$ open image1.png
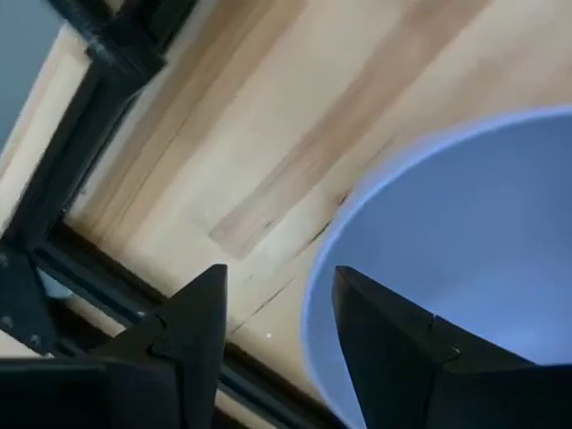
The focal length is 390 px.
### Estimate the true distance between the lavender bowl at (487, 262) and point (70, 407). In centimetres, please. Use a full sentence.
The direct distance between the lavender bowl at (487, 262) and point (70, 407) works out to 19.6 centimeters.

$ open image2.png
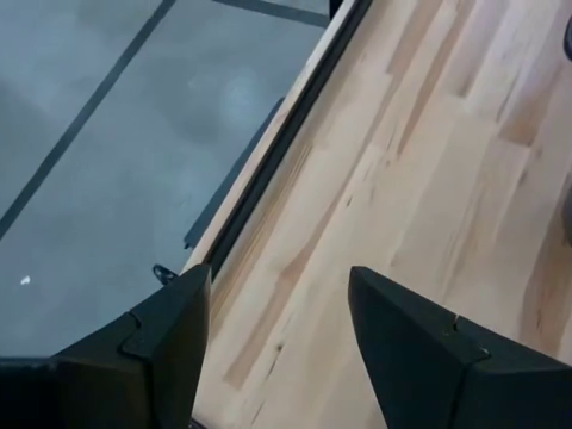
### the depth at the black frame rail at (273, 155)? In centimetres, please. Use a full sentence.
In this image, the depth of the black frame rail at (273, 155) is roughly 53.7 centimeters.

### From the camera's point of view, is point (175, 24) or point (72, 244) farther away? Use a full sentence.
Depth comparison of point (72, 244) and point (175, 24): the farther is point (175, 24).

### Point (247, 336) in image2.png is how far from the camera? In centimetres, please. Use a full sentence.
The distance between the lens and point (247, 336) in image2.png is 46.0 centimeters.

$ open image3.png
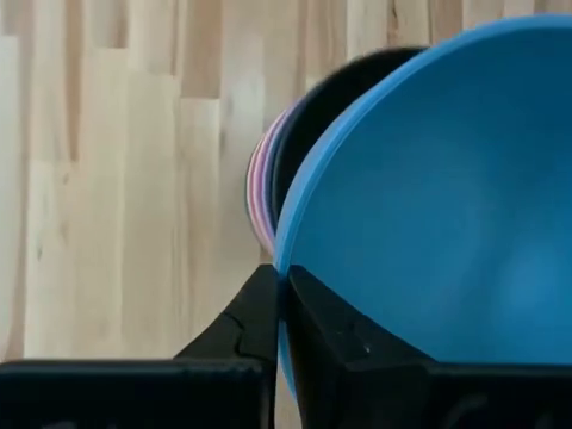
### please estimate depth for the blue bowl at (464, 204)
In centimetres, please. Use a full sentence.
The camera's distance to the blue bowl at (464, 204) comes out to 15.0 centimeters.

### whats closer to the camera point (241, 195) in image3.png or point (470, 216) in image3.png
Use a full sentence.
From the camera's viewpoint, the closer of point (241, 195) in image3.png and point (470, 216) in image3.png is point (470, 216) in image3.png.

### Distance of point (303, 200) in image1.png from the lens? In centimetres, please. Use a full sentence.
The camera's distance to point (303, 200) in image1.png comes out to 20.4 centimeters.

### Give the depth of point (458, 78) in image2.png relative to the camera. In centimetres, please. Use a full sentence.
The z-distance from the camera to point (458, 78) in image2.png is 55.0 centimeters.

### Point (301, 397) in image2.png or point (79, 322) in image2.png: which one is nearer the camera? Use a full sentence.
Measured from the camera, the closer of point (301, 397) in image2.png and point (79, 322) in image2.png is point (301, 397) in image2.png.

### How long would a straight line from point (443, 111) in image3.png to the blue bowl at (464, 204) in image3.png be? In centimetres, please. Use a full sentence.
Point (443, 111) in image3.png and the blue bowl at (464, 204) in image3.png are 4.0 centimeters apart.

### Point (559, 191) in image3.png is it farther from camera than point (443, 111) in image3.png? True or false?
True.

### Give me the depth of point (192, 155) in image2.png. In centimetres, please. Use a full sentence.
The camera's distance to point (192, 155) in image2.png comes out to 177.3 centimeters.

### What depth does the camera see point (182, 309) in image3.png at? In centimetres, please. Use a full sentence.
Measured from the camera, point (182, 309) in image3.png is 37.7 centimeters away.

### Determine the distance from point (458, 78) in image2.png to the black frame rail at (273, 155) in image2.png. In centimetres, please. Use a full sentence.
Going straight from point (458, 78) in image2.png to the black frame rail at (273, 155) in image2.png covers 27.4 centimeters.

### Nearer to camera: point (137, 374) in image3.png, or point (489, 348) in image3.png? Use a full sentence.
Between point (137, 374) in image3.png and point (489, 348) in image3.png, the one closer to the camera is point (137, 374) in image3.png.

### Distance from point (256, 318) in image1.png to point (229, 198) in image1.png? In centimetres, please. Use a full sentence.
Taking depth into account, point (229, 198) in image1.png and point (256, 318) in image1.png are 8.1 centimeters apart.

